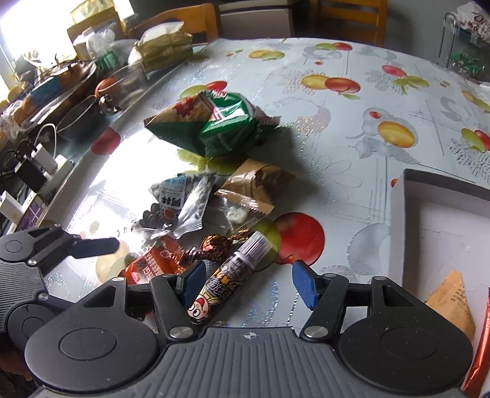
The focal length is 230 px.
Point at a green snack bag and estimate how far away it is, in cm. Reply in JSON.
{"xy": [210, 123], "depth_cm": 22.1}
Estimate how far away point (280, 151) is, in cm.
26.3
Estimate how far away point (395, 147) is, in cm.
23.7
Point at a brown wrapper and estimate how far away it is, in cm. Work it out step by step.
Pixel: (249, 185)
Opposite edges: (245, 206), (265, 163)
Span in pixels = √((265 − 245)² + (206 − 163)²) = 47 px
Actual span ≈ 4.5 cm
Depth = focal length × actual span / span in pixels = 230 × 4.5 / 47 = 22.0 cm
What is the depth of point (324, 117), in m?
0.284
